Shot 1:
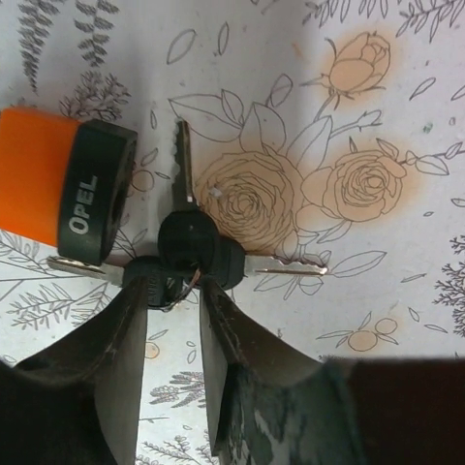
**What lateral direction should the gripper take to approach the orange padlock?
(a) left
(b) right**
a

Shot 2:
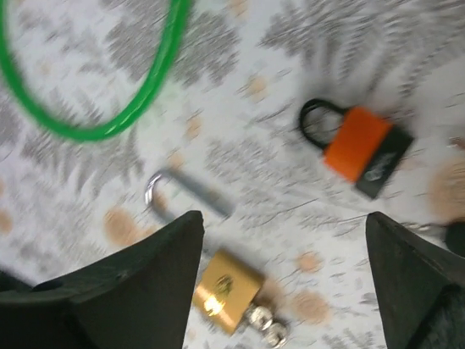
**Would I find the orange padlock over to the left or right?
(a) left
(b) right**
b

